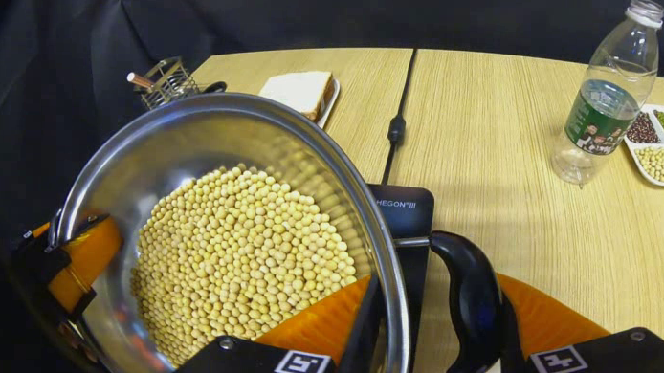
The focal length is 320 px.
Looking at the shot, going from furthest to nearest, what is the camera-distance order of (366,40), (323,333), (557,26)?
(366,40) > (557,26) > (323,333)

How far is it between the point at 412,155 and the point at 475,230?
0.12 metres

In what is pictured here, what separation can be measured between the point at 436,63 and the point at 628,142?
313 millimetres

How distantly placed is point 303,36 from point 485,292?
631mm

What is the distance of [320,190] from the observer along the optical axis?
195mm

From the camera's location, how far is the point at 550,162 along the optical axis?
27.9cm

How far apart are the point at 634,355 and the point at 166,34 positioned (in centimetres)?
85.6

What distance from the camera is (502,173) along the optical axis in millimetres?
289

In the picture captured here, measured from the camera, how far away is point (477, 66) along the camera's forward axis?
41.3 centimetres

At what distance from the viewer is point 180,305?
18.6 centimetres

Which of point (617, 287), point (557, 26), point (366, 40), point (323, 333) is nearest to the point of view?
point (323, 333)

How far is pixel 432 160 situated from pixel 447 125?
6.2 centimetres

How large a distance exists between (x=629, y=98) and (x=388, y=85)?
0.33 m

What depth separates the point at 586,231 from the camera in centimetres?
22.1

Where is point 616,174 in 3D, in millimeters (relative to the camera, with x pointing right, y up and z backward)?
(306, 10, -241)

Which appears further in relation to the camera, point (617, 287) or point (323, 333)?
point (617, 287)

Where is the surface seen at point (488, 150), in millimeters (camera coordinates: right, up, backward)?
(169, 45, -311)

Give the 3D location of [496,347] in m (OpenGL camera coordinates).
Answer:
(0.056, -0.071, -0.092)

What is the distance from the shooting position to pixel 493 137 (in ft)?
1.05

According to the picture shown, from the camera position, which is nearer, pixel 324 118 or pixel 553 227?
pixel 553 227

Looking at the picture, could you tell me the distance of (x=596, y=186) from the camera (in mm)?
243

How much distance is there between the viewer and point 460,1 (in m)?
0.42

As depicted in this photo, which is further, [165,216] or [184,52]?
[184,52]
